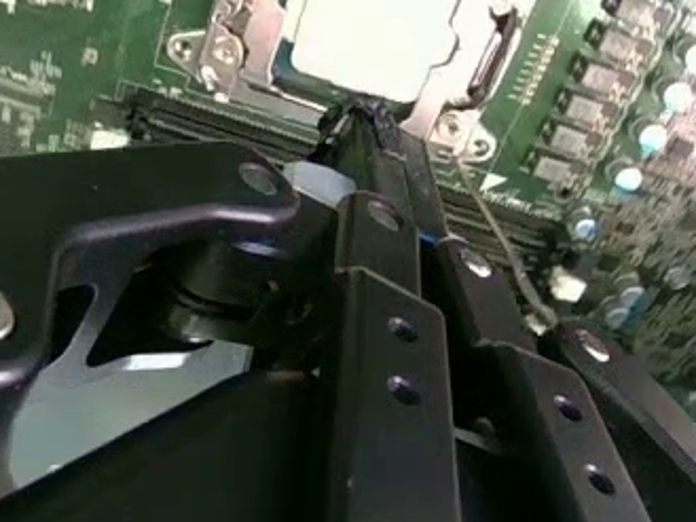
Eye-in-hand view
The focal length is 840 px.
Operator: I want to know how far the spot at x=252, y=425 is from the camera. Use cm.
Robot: 8.3
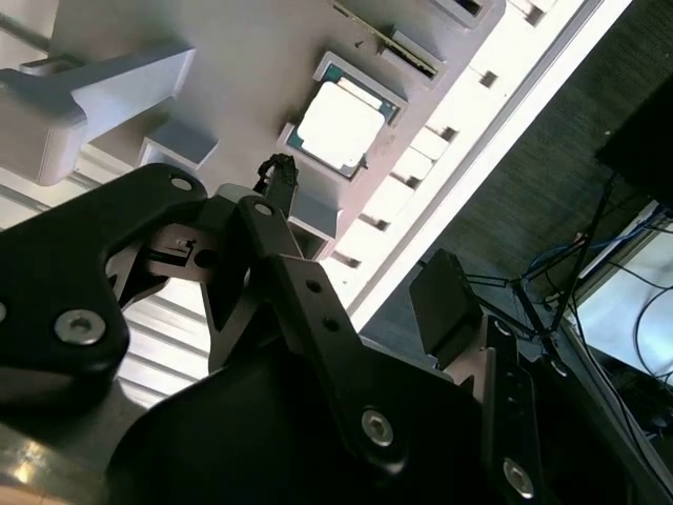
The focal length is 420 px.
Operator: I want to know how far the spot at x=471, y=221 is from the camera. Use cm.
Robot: 124.5
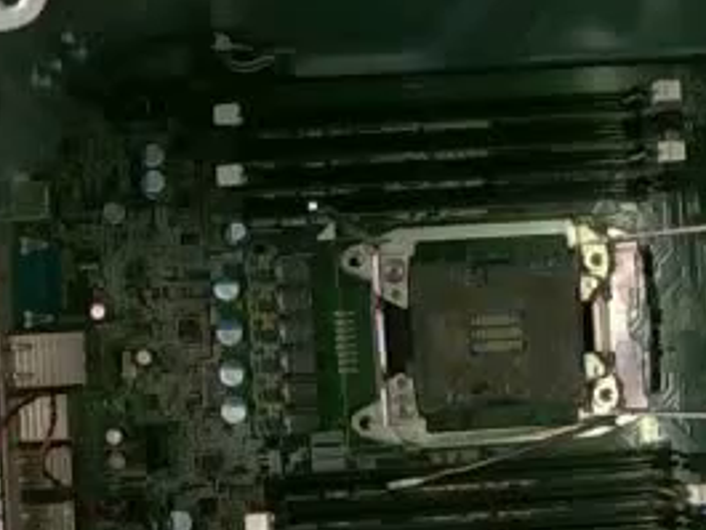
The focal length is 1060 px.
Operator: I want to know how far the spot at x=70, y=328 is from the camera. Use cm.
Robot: 34.6
